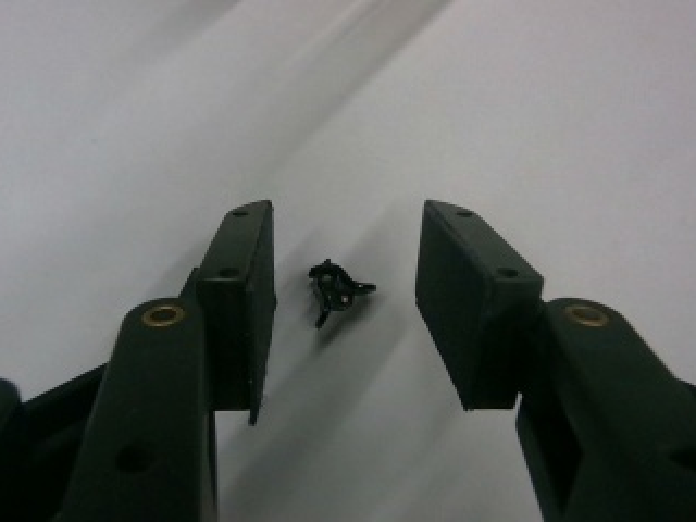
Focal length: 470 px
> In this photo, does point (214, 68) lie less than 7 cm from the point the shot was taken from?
no
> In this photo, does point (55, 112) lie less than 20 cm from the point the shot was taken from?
yes
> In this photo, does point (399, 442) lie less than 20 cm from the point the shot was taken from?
yes
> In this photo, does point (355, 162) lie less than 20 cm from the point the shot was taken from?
yes
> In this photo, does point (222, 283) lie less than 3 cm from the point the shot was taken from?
no
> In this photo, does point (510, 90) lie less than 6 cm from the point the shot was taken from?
no
